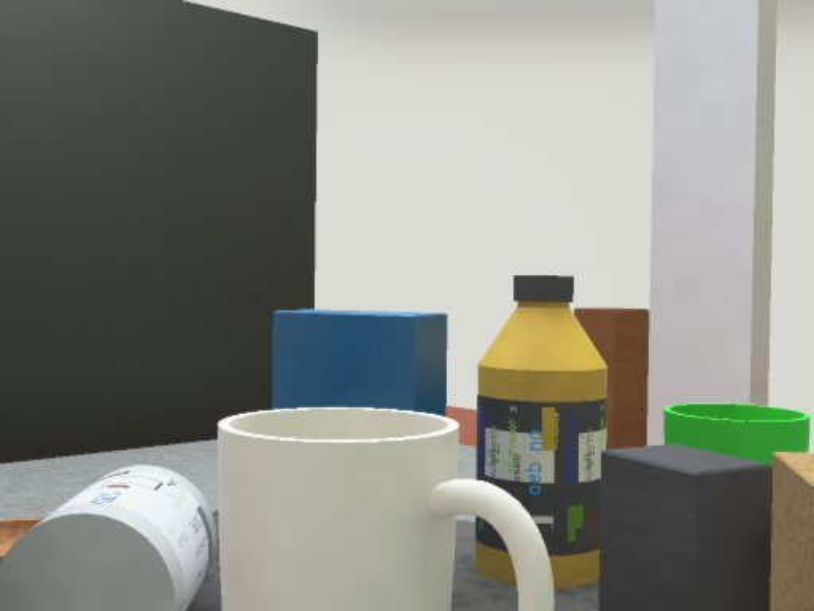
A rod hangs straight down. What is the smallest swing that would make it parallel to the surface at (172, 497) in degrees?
53°.
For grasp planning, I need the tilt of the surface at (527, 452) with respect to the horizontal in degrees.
90°.
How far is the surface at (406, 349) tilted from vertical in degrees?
0°.
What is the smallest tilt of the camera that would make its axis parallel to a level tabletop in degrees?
1°.
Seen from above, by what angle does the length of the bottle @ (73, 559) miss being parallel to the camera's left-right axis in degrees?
88°.
